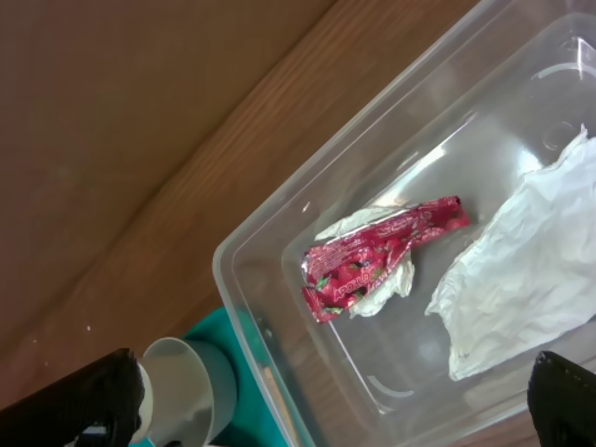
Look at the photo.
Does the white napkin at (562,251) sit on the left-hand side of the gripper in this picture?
No.
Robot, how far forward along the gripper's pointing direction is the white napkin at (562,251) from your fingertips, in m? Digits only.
0.165
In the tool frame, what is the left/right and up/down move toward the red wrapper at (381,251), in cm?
right 3.5, down 7.6
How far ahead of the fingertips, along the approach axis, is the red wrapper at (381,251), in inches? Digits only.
7.9
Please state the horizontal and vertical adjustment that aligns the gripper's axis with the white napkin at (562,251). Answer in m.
right 0.151, down 0.056
